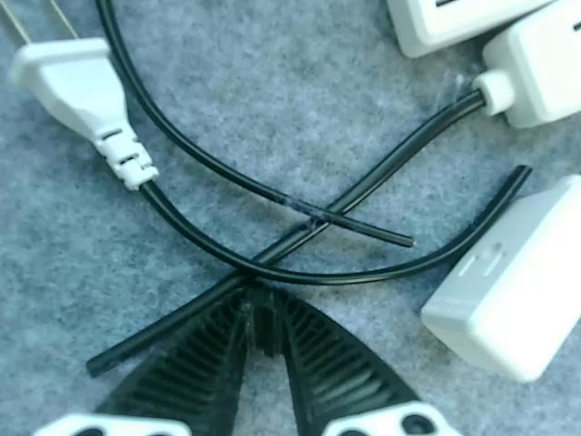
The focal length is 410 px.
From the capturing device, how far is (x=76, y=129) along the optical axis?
0.101 metres

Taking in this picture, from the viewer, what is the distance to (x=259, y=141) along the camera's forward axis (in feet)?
0.383

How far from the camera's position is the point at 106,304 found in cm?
11.3

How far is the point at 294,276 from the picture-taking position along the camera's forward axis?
0.111m

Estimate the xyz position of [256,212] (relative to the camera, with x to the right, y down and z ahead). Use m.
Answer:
(-0.013, -0.002, 0.117)

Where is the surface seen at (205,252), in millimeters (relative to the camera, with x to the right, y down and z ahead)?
(-27, 9, 115)

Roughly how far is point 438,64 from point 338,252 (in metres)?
0.062

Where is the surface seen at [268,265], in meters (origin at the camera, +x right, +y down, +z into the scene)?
(-0.009, 0.013, 0.112)

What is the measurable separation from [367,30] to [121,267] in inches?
3.82

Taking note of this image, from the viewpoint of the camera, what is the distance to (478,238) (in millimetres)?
118

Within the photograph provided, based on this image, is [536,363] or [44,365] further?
[44,365]

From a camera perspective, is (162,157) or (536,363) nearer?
(536,363)

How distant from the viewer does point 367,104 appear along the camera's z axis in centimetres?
11.9

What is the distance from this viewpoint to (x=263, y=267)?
0.110m

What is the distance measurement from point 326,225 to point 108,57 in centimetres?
7.6

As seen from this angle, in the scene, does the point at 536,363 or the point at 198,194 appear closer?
the point at 536,363

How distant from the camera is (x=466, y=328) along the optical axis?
91 mm

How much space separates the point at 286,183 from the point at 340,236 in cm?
2.2

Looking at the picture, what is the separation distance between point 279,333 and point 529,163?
0.291 ft

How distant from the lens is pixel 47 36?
0.112m

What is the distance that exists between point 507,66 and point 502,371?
3.03 inches
